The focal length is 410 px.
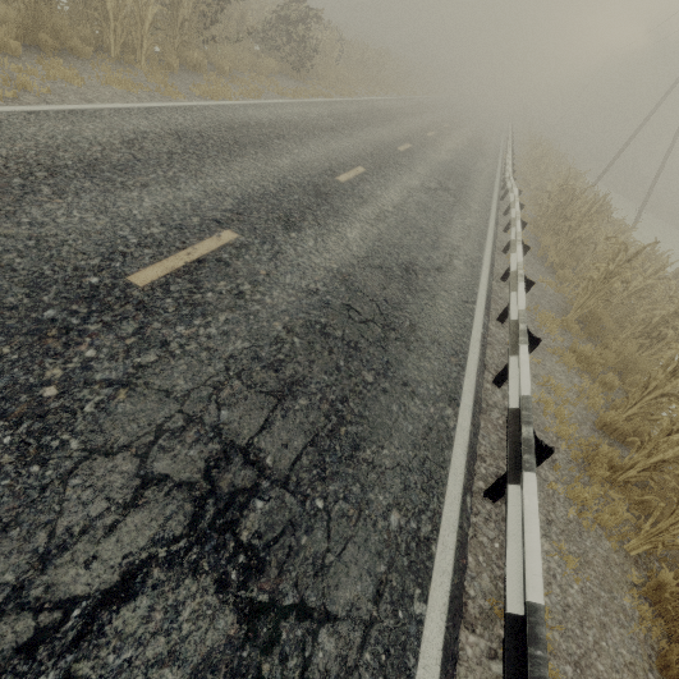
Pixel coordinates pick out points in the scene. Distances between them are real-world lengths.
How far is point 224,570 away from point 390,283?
462 centimetres

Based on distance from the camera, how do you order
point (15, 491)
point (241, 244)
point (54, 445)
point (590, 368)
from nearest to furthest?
point (15, 491) → point (54, 445) → point (241, 244) → point (590, 368)

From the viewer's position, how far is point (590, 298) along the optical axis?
8417 mm

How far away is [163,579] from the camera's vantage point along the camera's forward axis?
7.70 ft

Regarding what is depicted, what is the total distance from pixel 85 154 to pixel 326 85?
16.2 meters

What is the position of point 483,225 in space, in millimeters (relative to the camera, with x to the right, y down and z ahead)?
(3981, -3110, 11135)

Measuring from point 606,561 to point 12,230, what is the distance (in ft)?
21.8

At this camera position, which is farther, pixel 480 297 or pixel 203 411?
pixel 480 297

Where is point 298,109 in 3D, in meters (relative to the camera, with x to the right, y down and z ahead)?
(-1.19, -6.86, 12.53)

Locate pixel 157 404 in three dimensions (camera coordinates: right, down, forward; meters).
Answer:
(-1.37, 0.50, 3.16)

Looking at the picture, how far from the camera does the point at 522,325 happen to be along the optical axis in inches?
201

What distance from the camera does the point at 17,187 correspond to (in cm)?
455

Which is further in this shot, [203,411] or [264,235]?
[264,235]

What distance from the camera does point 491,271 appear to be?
8827 mm

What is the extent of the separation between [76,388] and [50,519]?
38.2 inches

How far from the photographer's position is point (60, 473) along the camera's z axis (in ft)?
8.39

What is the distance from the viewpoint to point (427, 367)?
5016 millimetres

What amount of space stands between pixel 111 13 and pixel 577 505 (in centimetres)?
1278

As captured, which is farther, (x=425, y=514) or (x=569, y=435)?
(x=569, y=435)

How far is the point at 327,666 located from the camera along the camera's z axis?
234 centimetres

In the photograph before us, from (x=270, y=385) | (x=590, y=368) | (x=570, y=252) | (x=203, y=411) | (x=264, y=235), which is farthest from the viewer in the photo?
(x=570, y=252)

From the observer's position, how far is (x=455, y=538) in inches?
133
